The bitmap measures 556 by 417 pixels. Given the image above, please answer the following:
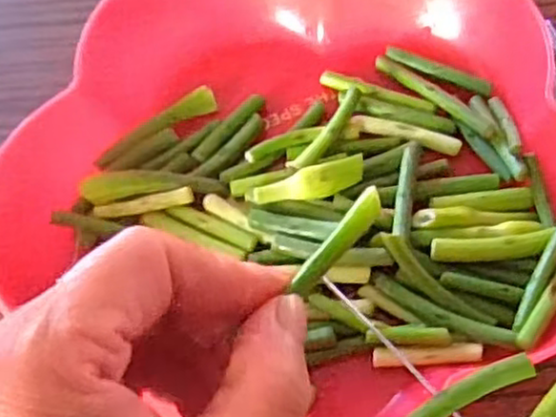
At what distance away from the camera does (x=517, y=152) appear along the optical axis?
0.255 m

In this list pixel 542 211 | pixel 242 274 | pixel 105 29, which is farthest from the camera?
pixel 105 29

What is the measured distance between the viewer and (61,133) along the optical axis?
0.276m

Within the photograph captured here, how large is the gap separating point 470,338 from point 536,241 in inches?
1.59

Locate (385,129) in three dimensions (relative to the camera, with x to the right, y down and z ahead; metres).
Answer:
(0.043, -0.031, 0.280)

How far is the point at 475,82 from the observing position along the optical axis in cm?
28.2

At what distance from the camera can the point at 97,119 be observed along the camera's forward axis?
0.285 metres

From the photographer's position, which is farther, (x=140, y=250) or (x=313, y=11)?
(x=313, y=11)

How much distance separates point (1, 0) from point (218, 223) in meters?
0.170

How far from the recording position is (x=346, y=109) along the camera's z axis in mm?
279

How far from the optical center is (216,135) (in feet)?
0.954

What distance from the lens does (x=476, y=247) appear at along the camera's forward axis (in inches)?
9.50

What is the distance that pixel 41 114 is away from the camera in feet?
0.886

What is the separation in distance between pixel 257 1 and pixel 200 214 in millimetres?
92

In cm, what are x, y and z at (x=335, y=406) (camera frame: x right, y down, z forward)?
(1.9, 6.7, 23.9)

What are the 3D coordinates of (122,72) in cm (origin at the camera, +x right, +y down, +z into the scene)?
(-5.9, -5.2, 28.8)

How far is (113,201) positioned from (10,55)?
0.112 metres

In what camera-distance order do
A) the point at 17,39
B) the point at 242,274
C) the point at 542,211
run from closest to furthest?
the point at 242,274 → the point at 542,211 → the point at 17,39

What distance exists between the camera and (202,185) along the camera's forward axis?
0.279m

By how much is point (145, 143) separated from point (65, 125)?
0.030m

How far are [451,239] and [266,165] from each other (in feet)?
0.261

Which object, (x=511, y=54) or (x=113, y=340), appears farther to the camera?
(x=511, y=54)

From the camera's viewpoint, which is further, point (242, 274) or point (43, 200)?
point (43, 200)
